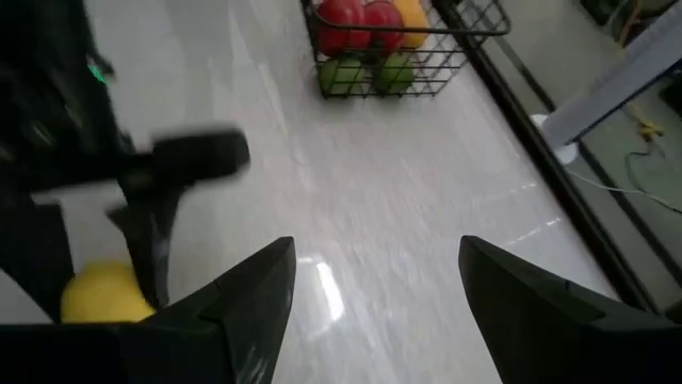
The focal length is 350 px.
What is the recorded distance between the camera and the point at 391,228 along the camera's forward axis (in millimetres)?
367

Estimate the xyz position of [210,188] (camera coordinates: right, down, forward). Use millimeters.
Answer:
(-134, -7, 346)

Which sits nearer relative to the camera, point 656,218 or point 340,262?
point 340,262

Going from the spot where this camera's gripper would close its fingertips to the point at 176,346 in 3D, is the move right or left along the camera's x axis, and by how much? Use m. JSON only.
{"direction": "left", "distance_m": 0.033}

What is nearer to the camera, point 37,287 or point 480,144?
point 37,287

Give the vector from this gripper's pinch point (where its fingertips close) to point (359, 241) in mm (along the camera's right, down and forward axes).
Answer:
(5, 29, 243)

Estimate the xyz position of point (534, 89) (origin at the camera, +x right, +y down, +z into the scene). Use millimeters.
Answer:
(1005, -560, 1824)

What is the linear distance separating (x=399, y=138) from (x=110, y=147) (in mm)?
317

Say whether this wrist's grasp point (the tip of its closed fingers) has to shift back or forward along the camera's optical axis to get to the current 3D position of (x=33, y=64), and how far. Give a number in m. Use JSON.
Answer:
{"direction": "forward", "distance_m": 0.041}

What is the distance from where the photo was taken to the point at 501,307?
83 millimetres

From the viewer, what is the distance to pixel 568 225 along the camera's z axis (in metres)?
0.418

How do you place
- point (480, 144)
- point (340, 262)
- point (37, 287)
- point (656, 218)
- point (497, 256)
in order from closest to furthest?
1. point (497, 256)
2. point (37, 287)
3. point (340, 262)
4. point (480, 144)
5. point (656, 218)

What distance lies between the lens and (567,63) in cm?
199.9

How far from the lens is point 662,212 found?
1606 mm

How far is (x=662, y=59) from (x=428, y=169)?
4.280 feet

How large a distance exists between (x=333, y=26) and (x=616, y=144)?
77.61 inches

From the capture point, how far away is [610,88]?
132.5 cm

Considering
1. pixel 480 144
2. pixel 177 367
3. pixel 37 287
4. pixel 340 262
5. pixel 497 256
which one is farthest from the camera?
pixel 480 144

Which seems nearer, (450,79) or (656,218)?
(450,79)

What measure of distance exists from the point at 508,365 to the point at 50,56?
207mm

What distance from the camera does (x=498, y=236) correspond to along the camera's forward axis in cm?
38.9

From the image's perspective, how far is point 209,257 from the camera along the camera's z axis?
1.033 ft

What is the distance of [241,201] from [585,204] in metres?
0.411

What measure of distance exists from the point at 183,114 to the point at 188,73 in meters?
0.063

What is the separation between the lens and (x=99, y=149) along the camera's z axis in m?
0.167

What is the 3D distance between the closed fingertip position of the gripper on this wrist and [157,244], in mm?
147

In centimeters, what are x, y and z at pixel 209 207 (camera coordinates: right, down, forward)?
(-13.1, 1.2, 33.6)
